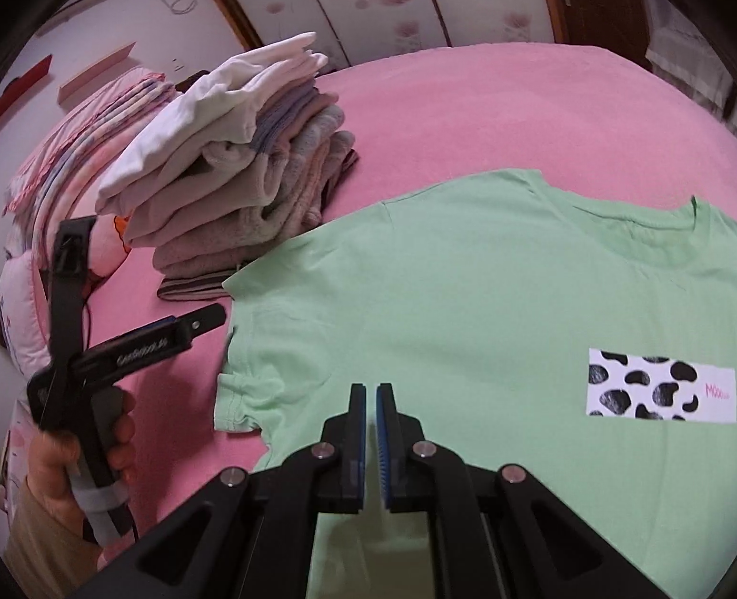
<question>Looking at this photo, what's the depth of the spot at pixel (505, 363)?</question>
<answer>5.3 inches.</answer>
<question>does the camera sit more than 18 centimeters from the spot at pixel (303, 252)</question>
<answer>Yes.</answer>
